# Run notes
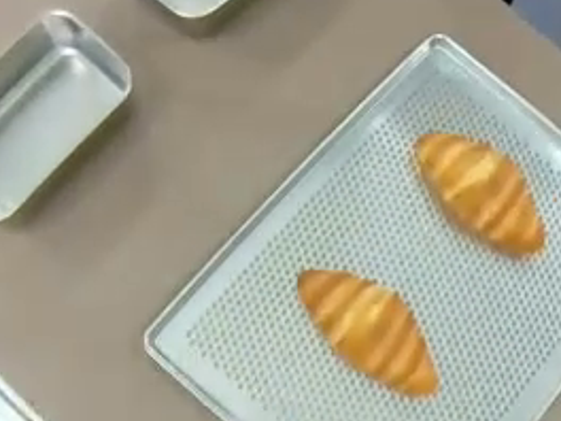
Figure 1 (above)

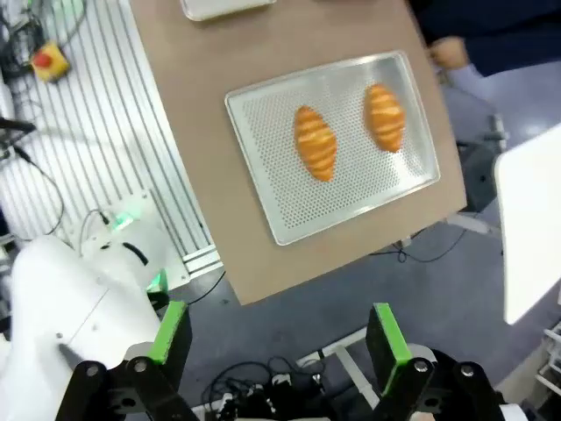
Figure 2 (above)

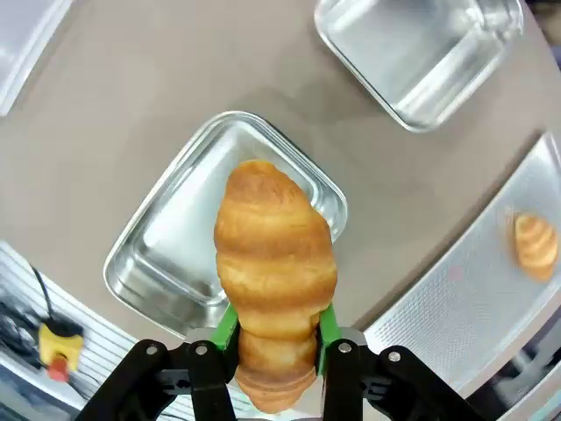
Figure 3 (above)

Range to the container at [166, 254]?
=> 284 mm.
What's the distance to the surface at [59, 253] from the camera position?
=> 273 mm.
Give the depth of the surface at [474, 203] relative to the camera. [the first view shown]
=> 646 mm.
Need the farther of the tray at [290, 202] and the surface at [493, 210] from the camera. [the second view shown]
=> The surface at [493, 210].
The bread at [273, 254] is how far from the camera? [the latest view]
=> 112 mm.
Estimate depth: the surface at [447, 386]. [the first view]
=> 640 mm.
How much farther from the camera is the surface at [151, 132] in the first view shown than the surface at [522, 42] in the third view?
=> 470 mm.
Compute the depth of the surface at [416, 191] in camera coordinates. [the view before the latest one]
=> 670 mm.
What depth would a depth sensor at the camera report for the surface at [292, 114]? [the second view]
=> 586 mm.
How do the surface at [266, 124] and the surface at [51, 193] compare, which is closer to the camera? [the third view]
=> The surface at [266, 124].
